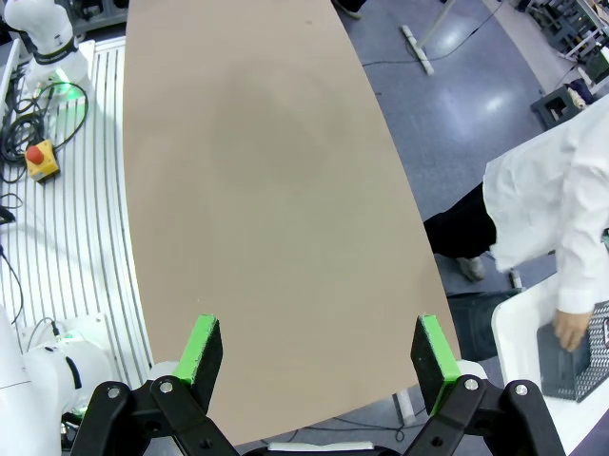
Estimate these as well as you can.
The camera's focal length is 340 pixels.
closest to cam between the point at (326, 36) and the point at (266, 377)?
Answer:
the point at (266, 377)
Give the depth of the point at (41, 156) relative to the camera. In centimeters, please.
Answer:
62.4 centimeters
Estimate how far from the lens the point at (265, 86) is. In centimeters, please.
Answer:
73.7 centimeters
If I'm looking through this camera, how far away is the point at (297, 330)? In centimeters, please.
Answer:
61.2 centimeters
